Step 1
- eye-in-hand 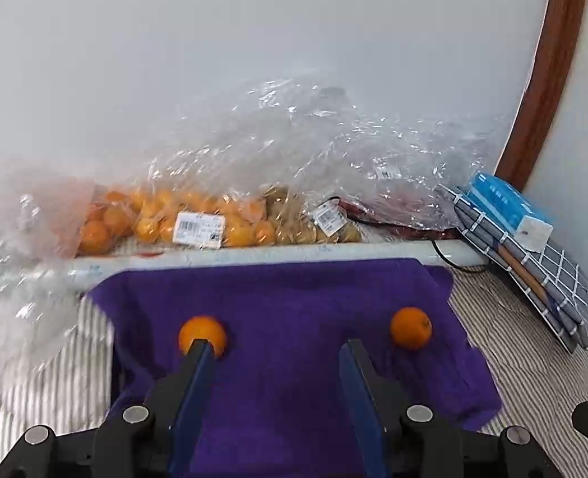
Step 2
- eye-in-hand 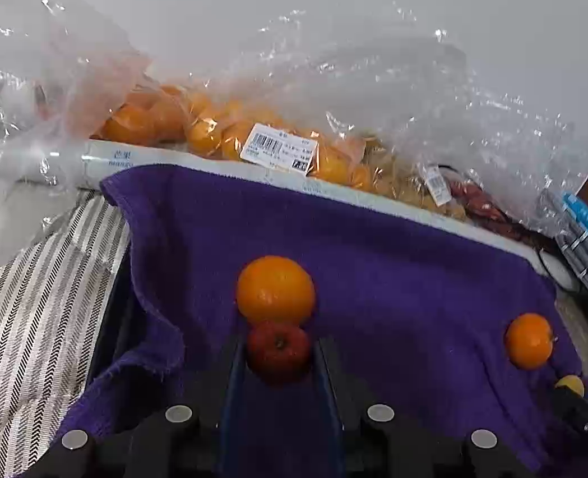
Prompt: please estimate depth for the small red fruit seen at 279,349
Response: It's about 4.4 in away.

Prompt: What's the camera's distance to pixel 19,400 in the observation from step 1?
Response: Looks like 8.0 in.

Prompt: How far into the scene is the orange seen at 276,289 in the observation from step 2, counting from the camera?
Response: Roughly 6.4 in from the viewpoint.

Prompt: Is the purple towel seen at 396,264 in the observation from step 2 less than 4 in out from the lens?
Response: No

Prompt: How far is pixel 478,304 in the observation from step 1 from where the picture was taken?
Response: It's about 16.1 in away.

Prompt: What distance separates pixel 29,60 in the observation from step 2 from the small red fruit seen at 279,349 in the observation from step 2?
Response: Roughly 7.7 in.

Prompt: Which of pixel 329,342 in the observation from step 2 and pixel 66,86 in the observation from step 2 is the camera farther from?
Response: Pixel 66,86 in the observation from step 2 is further.

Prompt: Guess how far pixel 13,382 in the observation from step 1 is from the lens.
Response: Somewhere near 8.4 in.

